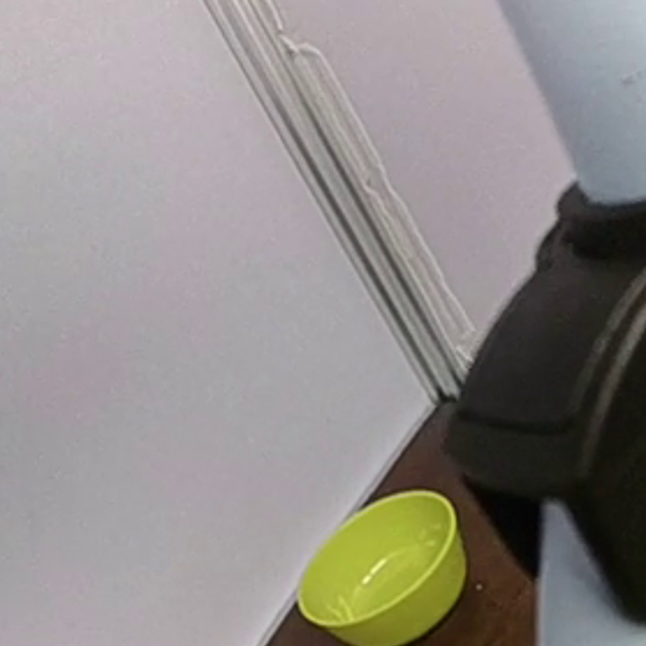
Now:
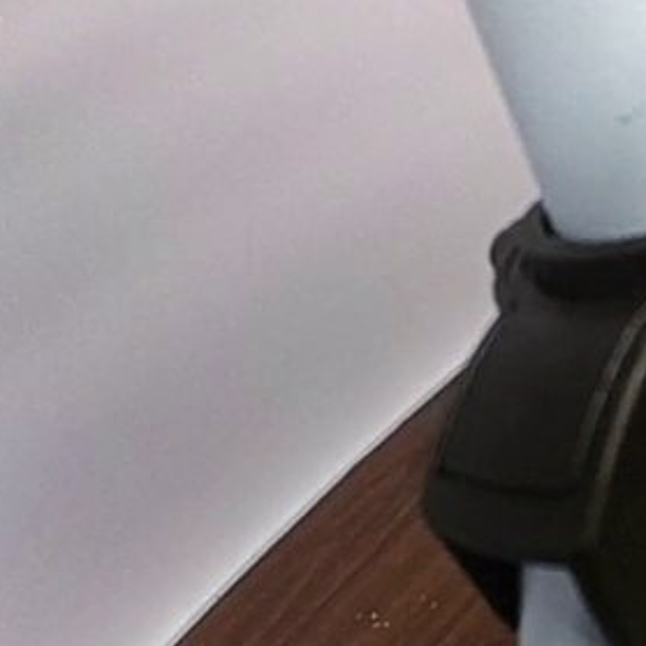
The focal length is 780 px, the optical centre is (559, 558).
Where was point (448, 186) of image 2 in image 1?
[233, 405]
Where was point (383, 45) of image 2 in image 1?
[133, 263]
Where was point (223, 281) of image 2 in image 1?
[10, 572]
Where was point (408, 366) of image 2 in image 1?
[235, 615]
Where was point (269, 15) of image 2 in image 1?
[3, 255]
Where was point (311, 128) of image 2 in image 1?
[71, 376]
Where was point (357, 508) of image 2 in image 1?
out of view
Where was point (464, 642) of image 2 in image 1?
out of view
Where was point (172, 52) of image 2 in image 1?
out of view
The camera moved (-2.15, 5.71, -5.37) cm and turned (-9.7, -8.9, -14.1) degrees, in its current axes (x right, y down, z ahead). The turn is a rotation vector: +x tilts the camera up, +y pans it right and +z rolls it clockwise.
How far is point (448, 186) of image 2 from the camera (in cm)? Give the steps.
In image 1: (233, 405)
Lens distortion: too large to triangulate
Depth ≈ 60.5 cm
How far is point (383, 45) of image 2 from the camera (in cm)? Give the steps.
In image 1: (133, 263)
Lens distortion: too large to triangulate
Depth ≈ 51.5 cm
